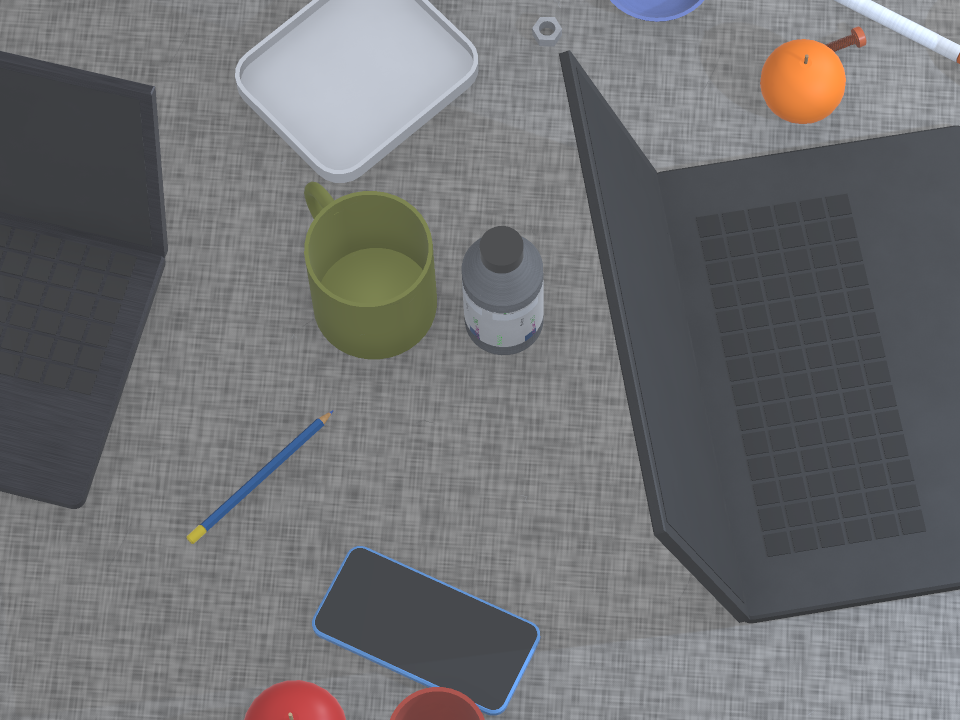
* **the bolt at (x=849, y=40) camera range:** 2.38 m
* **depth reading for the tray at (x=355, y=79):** 2.39 m
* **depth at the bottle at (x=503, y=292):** 2.22 m
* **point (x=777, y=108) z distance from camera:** 2.34 m
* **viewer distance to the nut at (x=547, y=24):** 2.40 m
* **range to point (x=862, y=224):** 2.32 m
